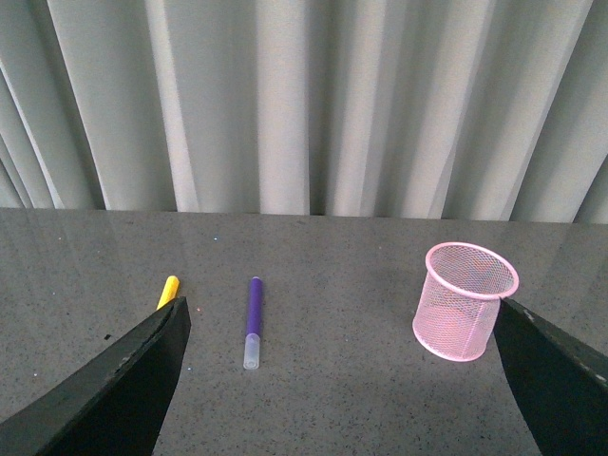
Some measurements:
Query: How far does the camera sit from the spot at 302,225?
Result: about 0.641 m
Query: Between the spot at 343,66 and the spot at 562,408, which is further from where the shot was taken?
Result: the spot at 343,66
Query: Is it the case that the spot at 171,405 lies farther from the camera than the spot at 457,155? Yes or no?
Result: no
